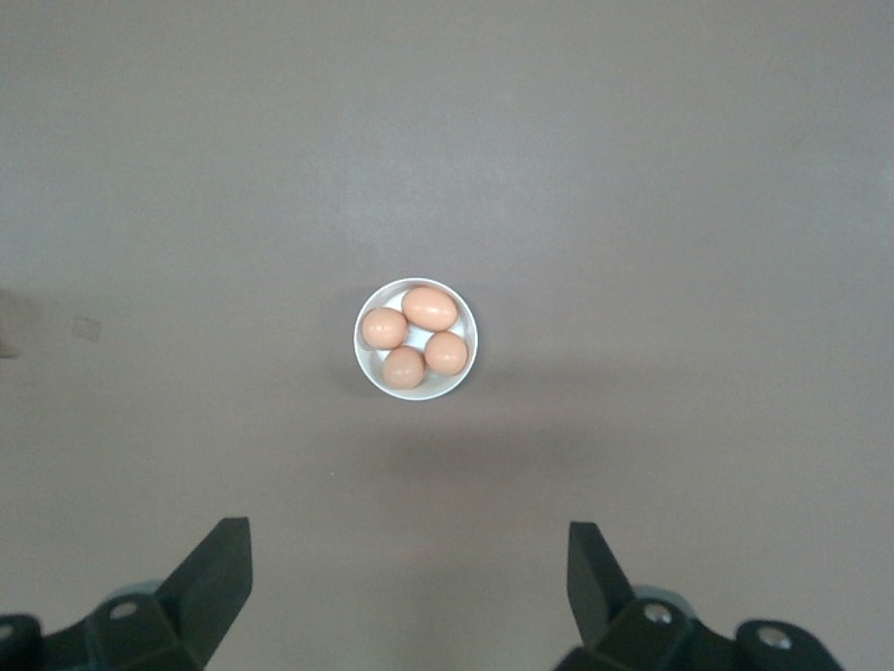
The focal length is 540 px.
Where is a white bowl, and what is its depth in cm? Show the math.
Pixel: (436, 385)
Endpoints: (354, 339), (477, 339)
Apparent size = 477 − 354 = 123 px
Real size ≈ 12.1 cm
Depth = focal length × real size / apparent size = 540 × 12.1 / 123 = 53.1 cm
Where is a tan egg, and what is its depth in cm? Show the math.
Pixel: (444, 350)
Endpoints: (446, 332), (446, 375)
Apparent size = 375 − 332 = 43 px
Real size ≈ 4.3 cm
Depth = focal length × real size / apparent size = 540 × 4.3 / 43 = 54.0 cm
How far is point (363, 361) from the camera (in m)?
0.531
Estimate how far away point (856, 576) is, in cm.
60.3
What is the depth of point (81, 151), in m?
0.546
